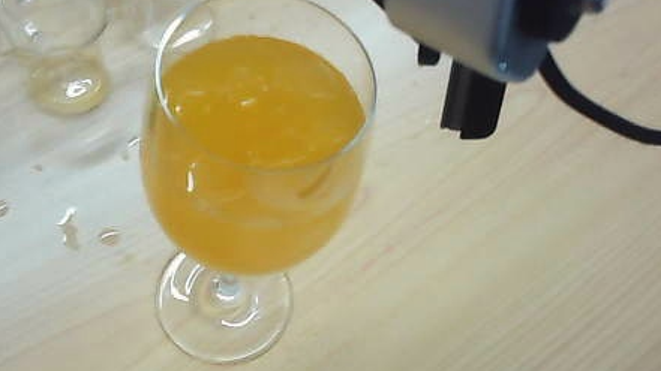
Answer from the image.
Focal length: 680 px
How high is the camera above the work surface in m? roughly 0.355 m
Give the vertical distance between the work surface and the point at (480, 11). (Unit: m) roughly 0.280 m
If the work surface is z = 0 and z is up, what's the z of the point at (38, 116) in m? roughly 0.000 m
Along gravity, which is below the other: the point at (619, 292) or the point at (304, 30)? the point at (619, 292)
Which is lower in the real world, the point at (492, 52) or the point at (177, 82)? the point at (177, 82)
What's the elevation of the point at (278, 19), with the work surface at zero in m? roughly 0.187 m
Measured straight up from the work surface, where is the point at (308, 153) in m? roughly 0.173 m
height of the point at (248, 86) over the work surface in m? roughly 0.175 m
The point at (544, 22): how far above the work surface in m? roughly 0.281 m
